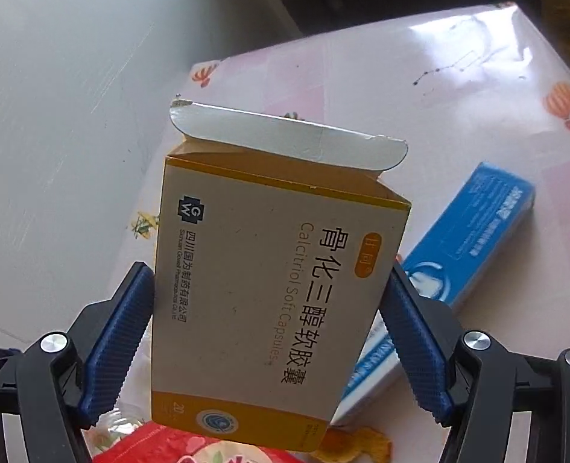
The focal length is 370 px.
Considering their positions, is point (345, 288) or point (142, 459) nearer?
point (345, 288)

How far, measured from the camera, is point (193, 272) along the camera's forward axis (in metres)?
0.10

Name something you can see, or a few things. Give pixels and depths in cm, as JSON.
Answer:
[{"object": "blue box", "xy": [458, 256], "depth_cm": 21.2}, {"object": "yellow medicine box", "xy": [271, 290], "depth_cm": 10.5}]

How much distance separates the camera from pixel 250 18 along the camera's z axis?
0.93 metres

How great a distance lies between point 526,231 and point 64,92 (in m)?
0.59

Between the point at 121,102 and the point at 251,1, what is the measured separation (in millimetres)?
640

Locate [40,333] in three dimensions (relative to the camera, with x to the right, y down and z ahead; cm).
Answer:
(-31.7, 14.7, 39.9)

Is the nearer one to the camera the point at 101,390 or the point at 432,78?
the point at 101,390

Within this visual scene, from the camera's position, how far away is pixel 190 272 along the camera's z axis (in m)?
0.10

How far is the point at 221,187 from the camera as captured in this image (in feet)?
0.31

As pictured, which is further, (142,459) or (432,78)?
(432,78)

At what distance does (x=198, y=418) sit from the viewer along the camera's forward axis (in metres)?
0.12

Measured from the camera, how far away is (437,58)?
0.35m

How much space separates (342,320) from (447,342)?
37 mm

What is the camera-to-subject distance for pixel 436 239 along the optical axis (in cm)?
22.6

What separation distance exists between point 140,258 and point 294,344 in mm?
373

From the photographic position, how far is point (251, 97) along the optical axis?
0.49 metres

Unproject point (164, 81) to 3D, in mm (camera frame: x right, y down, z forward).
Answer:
(-231, -282, 637)
